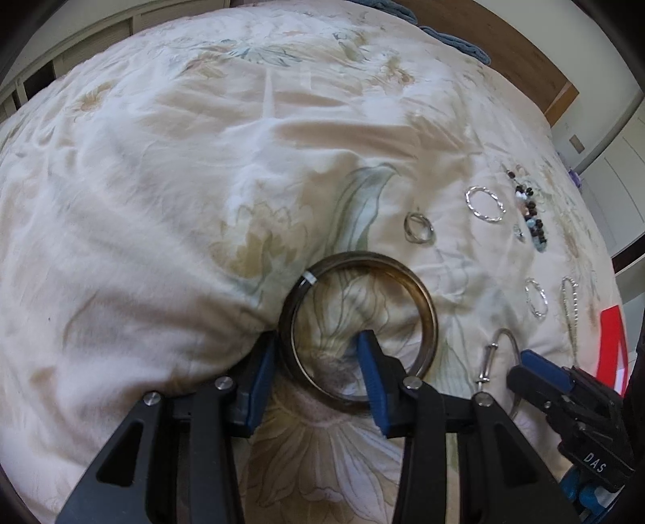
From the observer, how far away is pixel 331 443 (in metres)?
0.084

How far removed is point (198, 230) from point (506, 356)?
18.1cm

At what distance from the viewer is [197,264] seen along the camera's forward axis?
7.2 centimetres

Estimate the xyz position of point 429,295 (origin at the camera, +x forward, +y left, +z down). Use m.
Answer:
(0.114, -0.054, 0.012)

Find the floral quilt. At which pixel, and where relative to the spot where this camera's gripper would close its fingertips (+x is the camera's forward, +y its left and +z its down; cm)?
(161, 202), offset (-4.7, 6.4, -6.3)

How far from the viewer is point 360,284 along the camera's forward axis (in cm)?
10.7

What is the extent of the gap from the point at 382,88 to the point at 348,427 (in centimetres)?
29.1

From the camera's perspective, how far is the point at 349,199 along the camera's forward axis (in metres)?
0.116

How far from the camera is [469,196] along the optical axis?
0.558ft

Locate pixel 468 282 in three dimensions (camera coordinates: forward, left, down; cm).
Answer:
(13.1, -9.0, 0.7)

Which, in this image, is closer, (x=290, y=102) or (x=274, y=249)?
(x=274, y=249)

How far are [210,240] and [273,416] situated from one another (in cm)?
6.9

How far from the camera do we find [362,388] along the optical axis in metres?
0.096

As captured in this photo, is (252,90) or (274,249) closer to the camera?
(274,249)

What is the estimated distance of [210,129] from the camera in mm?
114

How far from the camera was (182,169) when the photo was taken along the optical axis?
0.094 metres

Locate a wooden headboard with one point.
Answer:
(504,52)

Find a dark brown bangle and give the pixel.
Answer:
(423,298)

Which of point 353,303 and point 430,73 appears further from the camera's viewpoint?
point 430,73

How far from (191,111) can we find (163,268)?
0.111 meters

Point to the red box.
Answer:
[612, 346]
